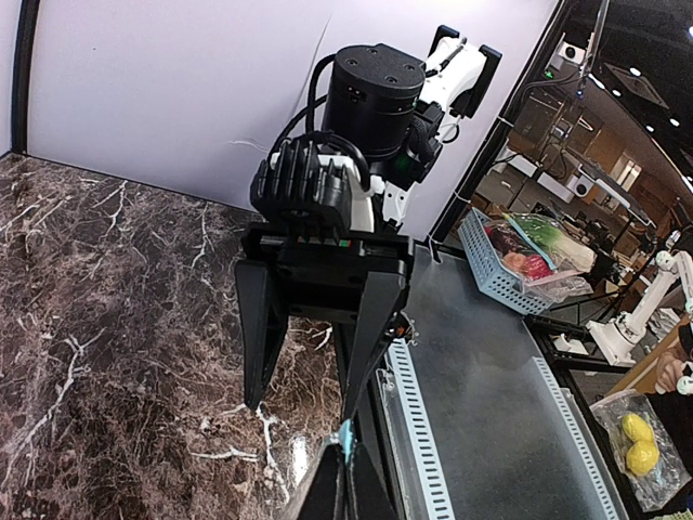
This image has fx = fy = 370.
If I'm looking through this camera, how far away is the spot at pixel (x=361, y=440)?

It's roughly 41.8 cm from the lens.

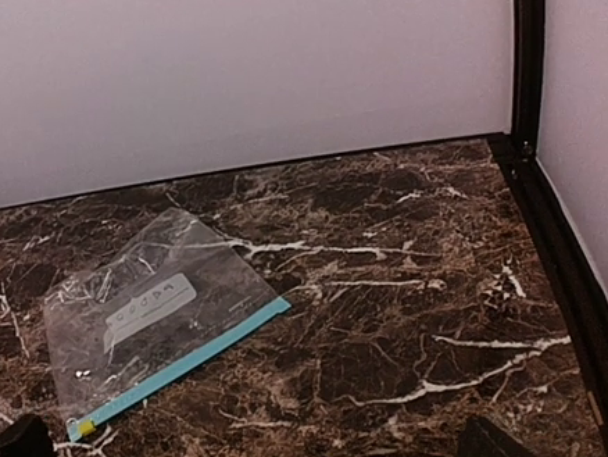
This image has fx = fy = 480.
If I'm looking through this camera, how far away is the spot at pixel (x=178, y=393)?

It's roughly 37.6 cm from the lens.

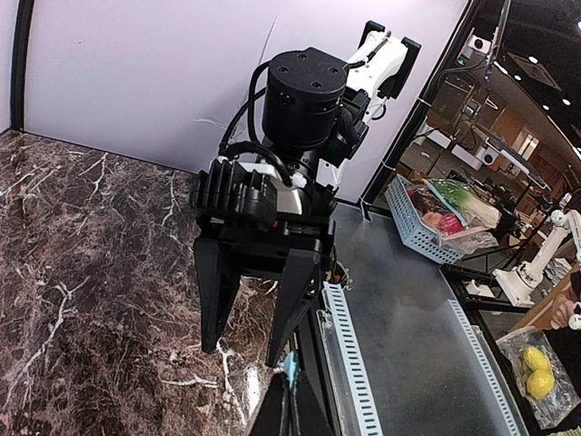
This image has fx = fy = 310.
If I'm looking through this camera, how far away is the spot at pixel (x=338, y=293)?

It's roughly 57.0 cm from the lens.

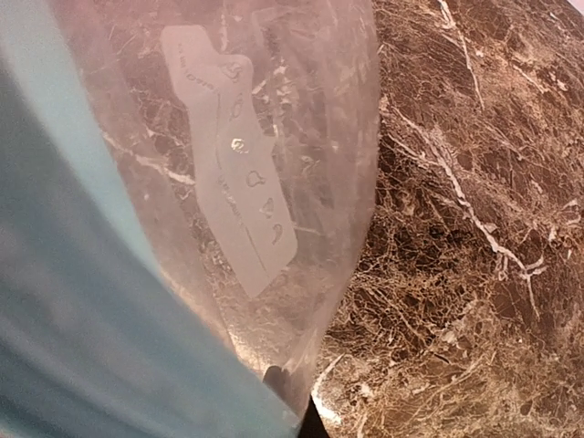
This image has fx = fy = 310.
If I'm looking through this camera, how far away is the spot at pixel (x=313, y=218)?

It's roughly 23.8 cm from the lens.

